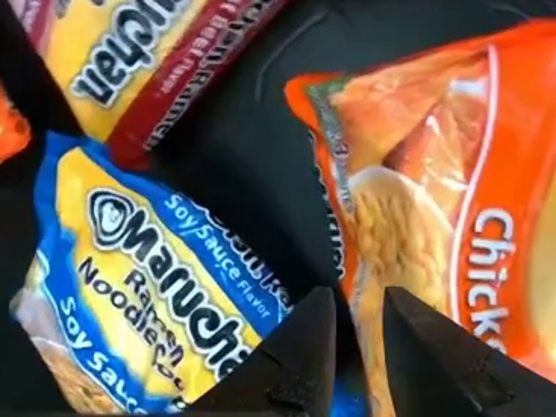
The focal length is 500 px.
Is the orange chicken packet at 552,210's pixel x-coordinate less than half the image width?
no
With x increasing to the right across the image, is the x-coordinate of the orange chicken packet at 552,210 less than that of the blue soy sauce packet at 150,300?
no
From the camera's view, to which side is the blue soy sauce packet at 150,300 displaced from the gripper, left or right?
left
